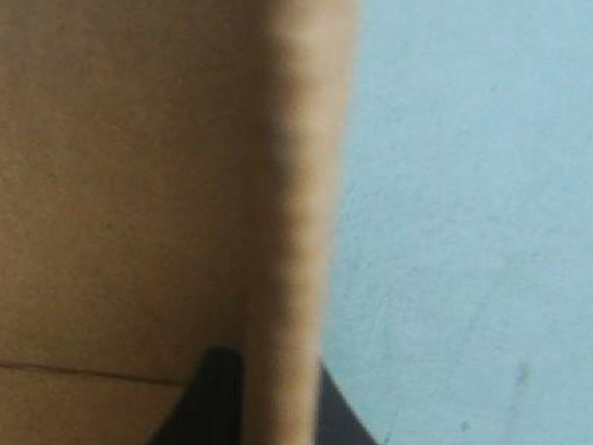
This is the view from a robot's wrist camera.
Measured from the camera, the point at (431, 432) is 32 centimeters away.
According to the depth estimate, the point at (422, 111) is 32 centimeters from the camera.
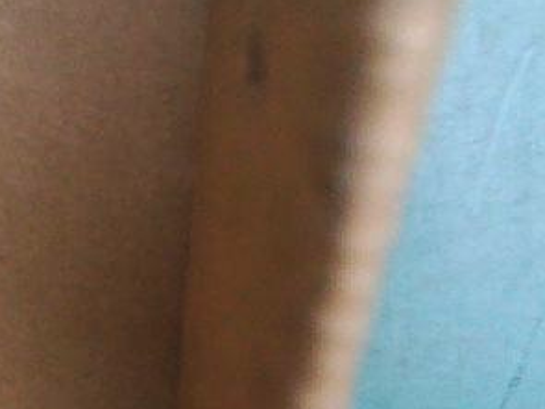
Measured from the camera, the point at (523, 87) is 18 centimeters away.
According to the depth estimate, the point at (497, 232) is 19 centimeters from the camera.
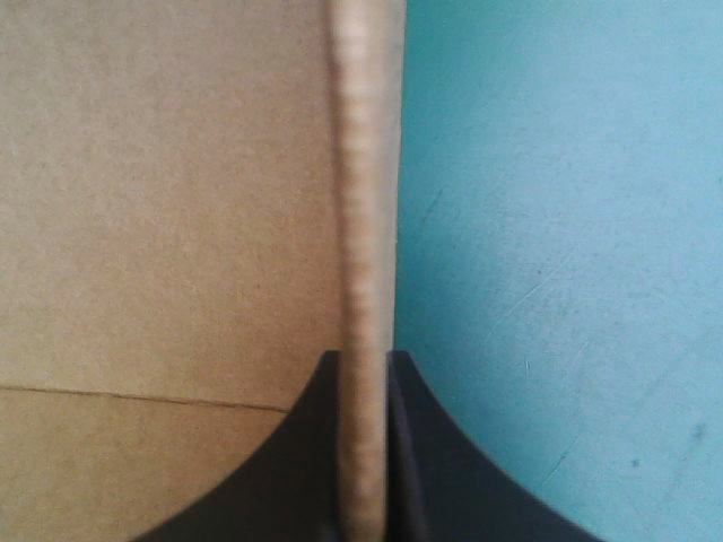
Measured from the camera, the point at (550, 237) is 35 centimeters away.
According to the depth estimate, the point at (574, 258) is 34 centimeters from the camera.
